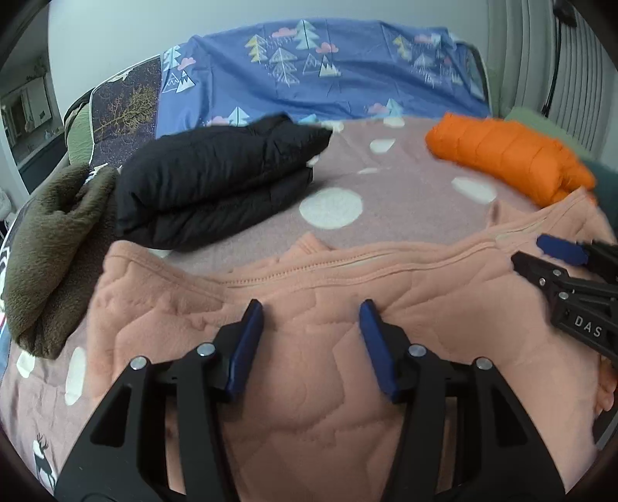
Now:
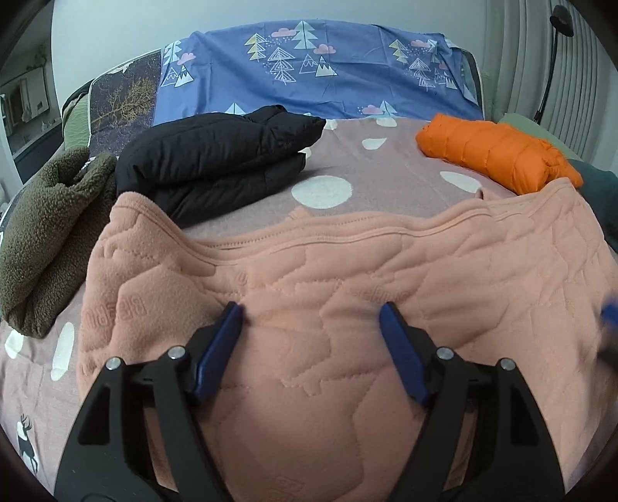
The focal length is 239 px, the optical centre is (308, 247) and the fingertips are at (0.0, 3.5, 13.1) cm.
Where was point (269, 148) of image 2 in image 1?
[273, 164]
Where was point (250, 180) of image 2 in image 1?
[255, 199]
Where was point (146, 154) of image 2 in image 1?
[144, 178]
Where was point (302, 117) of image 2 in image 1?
[307, 127]
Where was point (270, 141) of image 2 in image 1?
[275, 155]
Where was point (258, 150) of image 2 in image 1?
[261, 166]
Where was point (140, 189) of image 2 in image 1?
[139, 217]
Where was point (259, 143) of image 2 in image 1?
[262, 158]
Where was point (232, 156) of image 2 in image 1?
[234, 175]
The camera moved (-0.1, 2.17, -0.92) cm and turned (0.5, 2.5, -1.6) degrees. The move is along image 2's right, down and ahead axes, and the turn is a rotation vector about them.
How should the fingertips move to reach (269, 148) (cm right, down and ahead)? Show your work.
In image 1: (273, 164)
Lens distortion: too large to triangulate
Depth by eye: about 23.4 cm
Right of the camera: about -4.1 cm
Down from the camera: about -10.4 cm
Offset = (right, down, depth) - fingertips = (-4.1, -10.4, 23.4) - (0.0, 3.5, 13.1) = (-4.1, -13.9, 10.3) cm
Between the fingers? no
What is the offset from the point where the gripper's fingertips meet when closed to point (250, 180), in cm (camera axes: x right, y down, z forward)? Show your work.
In image 1: (255, 199)
Lens distortion: too large to triangulate
Depth by eye: about 23.1 cm
Right of the camera: about -5.8 cm
Down from the camera: about -6.8 cm
Offset = (right, down, depth) - fingertips = (-5.8, -6.8, 23.1) - (0.0, 3.5, 13.1) = (-5.8, -10.3, 10.0) cm
Between the fingers? no
